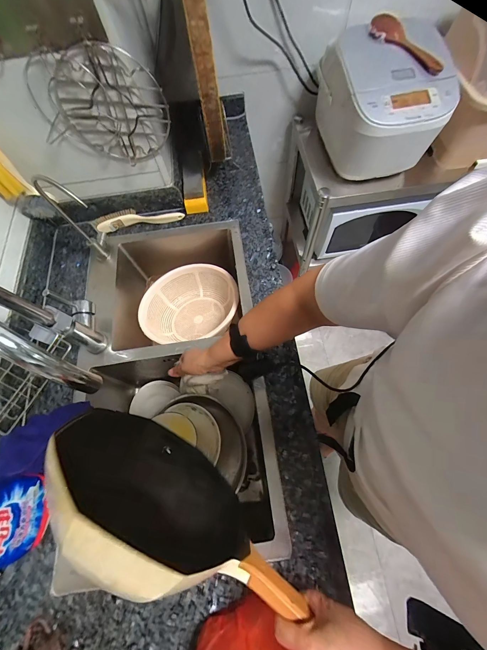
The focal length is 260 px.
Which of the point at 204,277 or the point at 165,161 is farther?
the point at 204,277

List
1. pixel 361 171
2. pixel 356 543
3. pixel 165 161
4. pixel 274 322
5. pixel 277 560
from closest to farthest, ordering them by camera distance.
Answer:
pixel 274 322
pixel 277 560
pixel 165 161
pixel 361 171
pixel 356 543

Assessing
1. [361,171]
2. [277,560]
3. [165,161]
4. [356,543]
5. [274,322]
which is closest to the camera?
[274,322]

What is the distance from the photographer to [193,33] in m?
0.456

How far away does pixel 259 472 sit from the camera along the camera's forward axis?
671 millimetres

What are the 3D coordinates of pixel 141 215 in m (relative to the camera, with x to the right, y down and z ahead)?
(-0.288, -0.308, 0.737)

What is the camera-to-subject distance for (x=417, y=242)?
0.613 feet

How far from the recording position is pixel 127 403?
757mm

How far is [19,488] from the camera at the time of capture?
17.04 inches

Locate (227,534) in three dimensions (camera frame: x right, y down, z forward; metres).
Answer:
(-0.027, 0.365, 0.446)

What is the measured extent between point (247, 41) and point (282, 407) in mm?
961

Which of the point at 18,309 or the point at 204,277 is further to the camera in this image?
the point at 204,277

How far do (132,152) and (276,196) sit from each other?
0.873 metres

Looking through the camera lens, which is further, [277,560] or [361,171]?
[361,171]

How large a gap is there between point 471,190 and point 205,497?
21.62 inches

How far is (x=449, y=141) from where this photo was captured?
66.3cm

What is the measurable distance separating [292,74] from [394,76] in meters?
0.367

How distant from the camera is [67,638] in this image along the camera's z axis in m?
0.415

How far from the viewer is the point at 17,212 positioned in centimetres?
66.1

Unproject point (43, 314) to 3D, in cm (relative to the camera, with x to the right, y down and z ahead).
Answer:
(-34.2, -1.8, 45.0)

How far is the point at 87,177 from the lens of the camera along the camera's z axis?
66.0cm

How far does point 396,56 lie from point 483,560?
2.872 feet

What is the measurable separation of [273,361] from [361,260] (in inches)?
9.37
